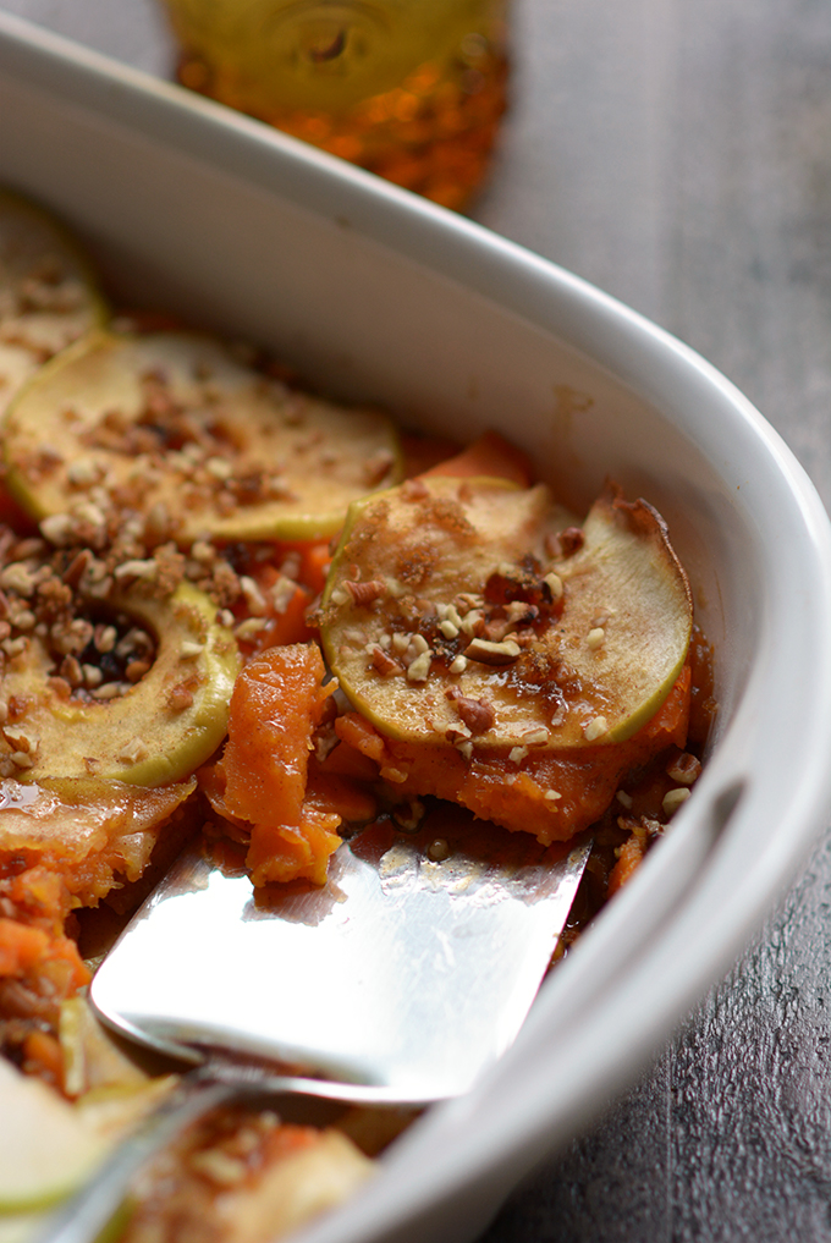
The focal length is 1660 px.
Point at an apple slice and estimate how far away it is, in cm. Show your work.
Pixel: (505, 616)
Endpoints: (323, 601), (691, 632)
Size in pixels = sqrt((691 - 323)^2 + (632 - 601)^2) = 369 px
True size: about 6.3 cm
Distance = focal length * true size / size in pixels = 1660 * 6.3 / 369 = 28.3 cm
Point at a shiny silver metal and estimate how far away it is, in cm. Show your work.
Pixel: (352, 958)
Endpoints: (91, 996), (560, 929)
Size in pixels = sqrt((560 - 91)^2 + (996 - 929)^2) = 474 px
True size: about 7.6 cm
Distance = focal length * true size / size in pixels = 1660 * 7.6 / 474 = 26.6 cm
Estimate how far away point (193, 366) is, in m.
0.335
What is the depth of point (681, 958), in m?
0.219
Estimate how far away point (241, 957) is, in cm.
26.8
